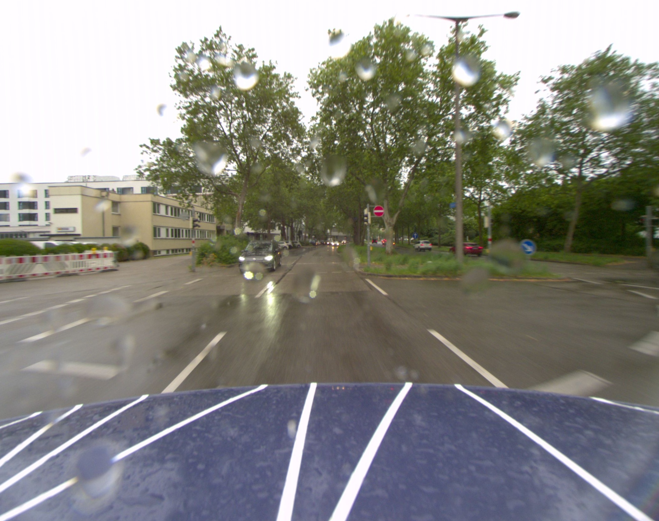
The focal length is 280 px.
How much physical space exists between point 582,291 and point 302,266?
1236 centimetres

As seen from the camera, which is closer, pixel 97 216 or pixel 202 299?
pixel 202 299

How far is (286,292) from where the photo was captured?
906 cm

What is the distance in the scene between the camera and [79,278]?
42.2 feet

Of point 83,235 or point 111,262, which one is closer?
point 111,262

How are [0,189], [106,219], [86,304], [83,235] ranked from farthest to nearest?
[0,189] → [106,219] → [83,235] → [86,304]

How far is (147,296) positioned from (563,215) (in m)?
36.8

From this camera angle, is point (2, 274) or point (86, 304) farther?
point (2, 274)

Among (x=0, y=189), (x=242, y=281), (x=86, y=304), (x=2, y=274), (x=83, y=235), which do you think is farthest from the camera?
(x=0, y=189)

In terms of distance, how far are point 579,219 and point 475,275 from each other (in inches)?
889

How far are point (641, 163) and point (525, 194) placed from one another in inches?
323

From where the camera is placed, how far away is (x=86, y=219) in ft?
84.6

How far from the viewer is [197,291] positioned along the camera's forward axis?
31.4ft

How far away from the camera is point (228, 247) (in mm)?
18801

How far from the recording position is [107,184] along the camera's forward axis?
68.5 meters

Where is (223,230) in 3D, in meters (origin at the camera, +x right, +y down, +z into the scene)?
(-20.38, -5.76, 51.89)

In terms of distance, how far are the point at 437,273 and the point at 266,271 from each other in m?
8.71

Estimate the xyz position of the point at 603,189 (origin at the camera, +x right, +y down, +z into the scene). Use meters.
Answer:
(21.09, -5.59, 22.75)

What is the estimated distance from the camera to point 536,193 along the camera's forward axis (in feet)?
85.7

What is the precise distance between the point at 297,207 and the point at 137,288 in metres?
37.1

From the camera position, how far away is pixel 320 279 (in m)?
11.7

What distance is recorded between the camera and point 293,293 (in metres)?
8.85

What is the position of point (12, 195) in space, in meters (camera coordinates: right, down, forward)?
(-83.09, -16.92, 67.70)
